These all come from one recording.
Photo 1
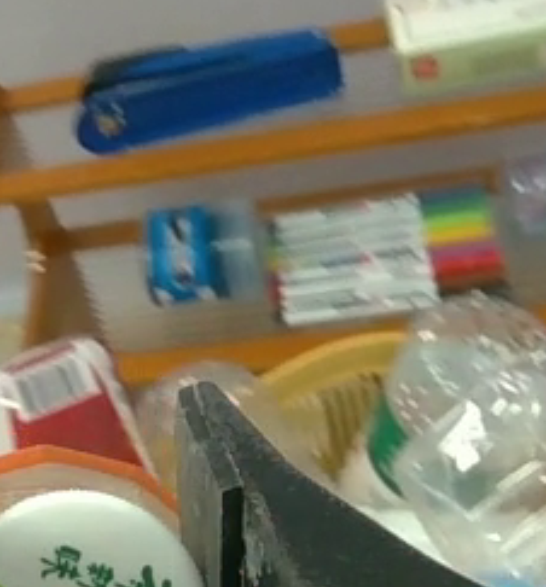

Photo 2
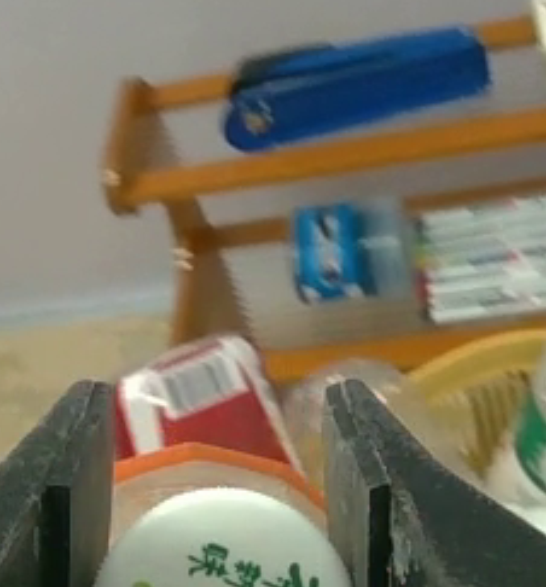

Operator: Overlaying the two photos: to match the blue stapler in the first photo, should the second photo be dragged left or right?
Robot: left
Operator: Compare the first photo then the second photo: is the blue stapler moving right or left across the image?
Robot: right
